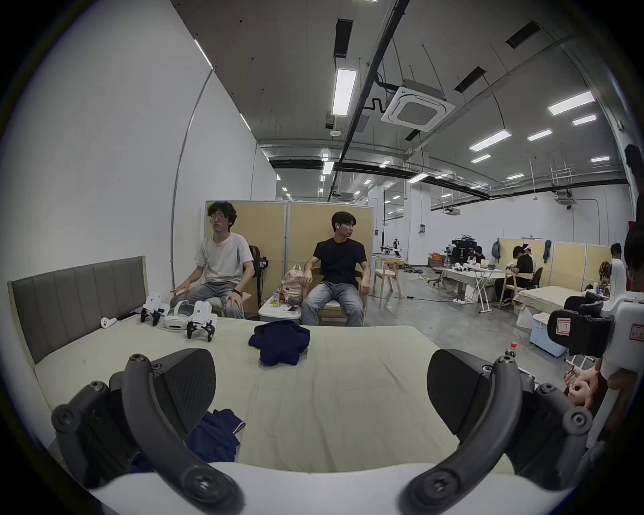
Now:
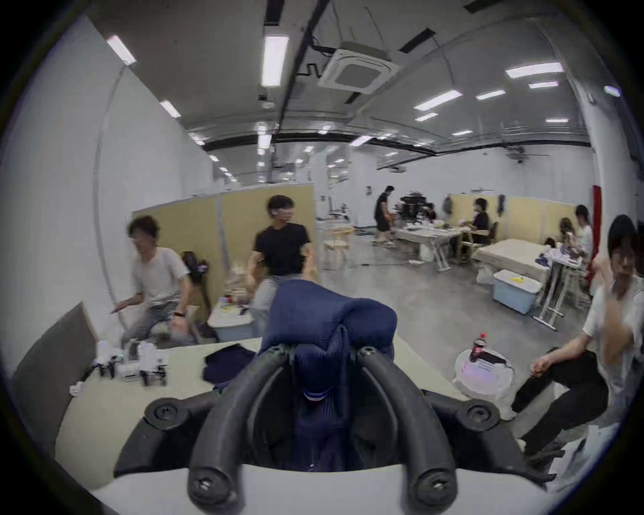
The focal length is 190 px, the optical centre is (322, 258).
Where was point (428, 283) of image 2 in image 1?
[469, 321]
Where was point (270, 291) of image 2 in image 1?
[324, 294]
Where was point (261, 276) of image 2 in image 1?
[317, 281]
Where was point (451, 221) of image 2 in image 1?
[498, 265]
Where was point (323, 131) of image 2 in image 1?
[383, 165]
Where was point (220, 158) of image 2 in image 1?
[284, 178]
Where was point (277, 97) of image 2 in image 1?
[343, 127]
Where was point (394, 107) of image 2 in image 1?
[451, 147]
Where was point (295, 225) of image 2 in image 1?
[355, 242]
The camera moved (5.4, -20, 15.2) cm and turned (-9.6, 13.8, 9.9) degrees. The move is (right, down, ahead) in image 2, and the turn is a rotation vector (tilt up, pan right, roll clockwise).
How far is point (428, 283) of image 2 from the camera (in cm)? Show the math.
Same point in image 1: (469, 321)
Lens distortion: too large to triangulate
Depth ≈ 253.3 cm
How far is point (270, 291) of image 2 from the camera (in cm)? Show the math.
Same point in image 1: (324, 294)
Lens distortion: small
Corrected for the turn = (324, 294) rotated by (9.6, -13.8, -9.9) degrees = (281, 265)
Shift in y = 265 - 291 = -26 px
Pixels from centre = 265 - 258 = 7 px
Depth = (focal length · move down - pixels from centre · move ahead) / shift = (190 · (-20) - 7 · 15.2) / (-26) = (-3800 - 106.4) / (-26) = -3906.4 / (-26) = 150.2 cm
